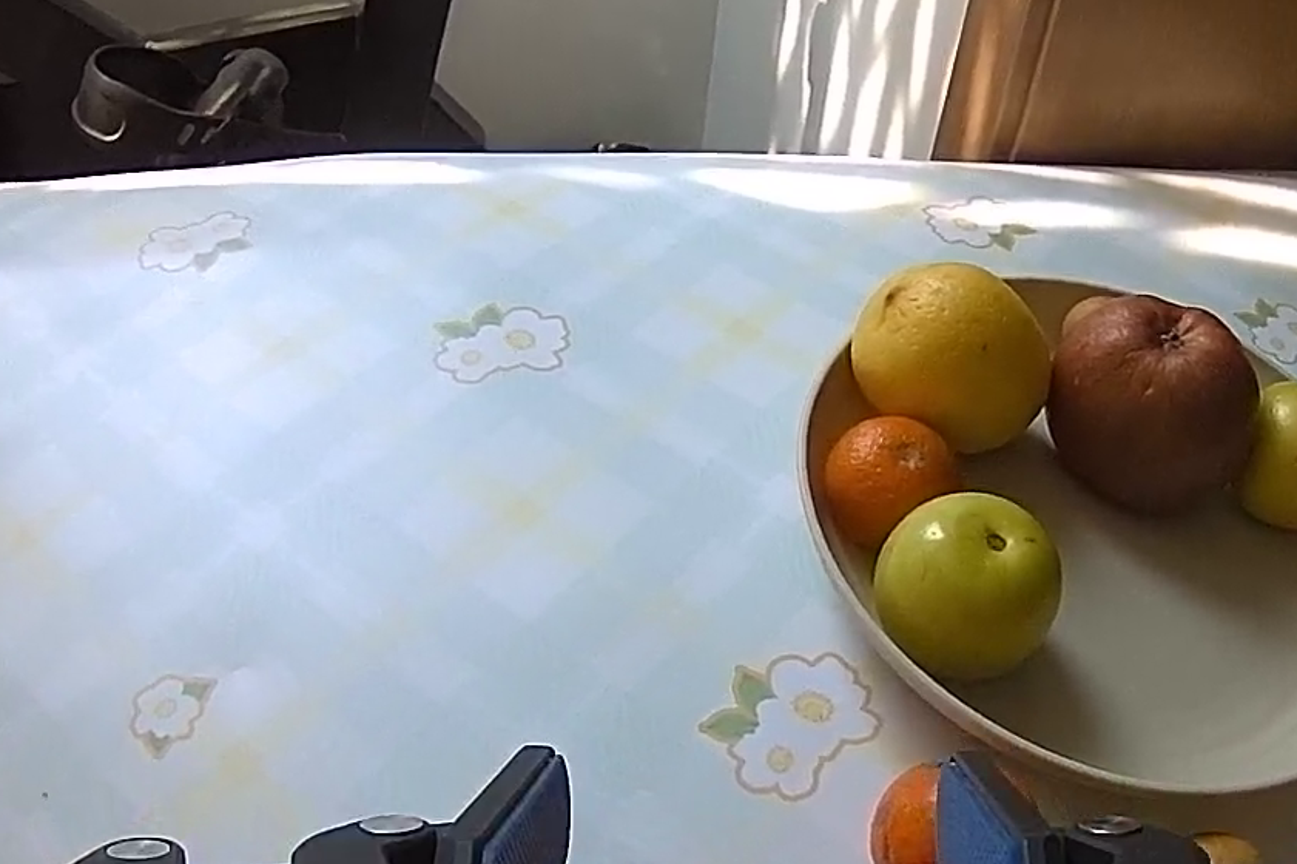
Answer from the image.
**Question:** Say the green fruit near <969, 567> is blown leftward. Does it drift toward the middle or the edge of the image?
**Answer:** the middle

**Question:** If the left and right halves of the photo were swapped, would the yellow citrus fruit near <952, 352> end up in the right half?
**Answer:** no

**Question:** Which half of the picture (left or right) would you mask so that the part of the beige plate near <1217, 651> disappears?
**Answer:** right

